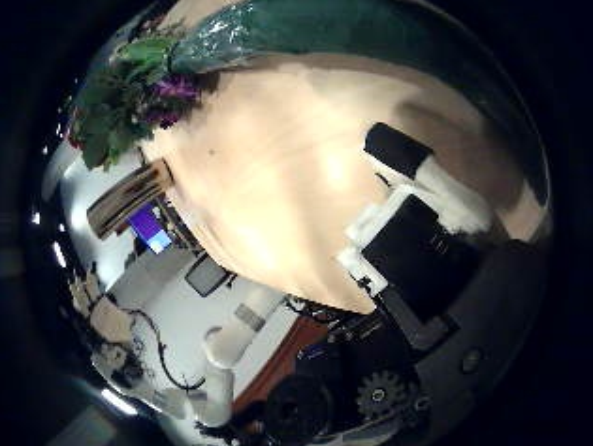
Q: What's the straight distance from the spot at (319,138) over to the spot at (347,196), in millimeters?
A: ~46mm
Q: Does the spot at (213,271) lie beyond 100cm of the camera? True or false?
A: true
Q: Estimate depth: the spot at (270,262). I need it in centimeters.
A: ~25.1cm
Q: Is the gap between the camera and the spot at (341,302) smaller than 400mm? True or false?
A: true
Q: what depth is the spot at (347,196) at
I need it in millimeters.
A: ~101mm
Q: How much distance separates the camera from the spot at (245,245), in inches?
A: ~10.5in
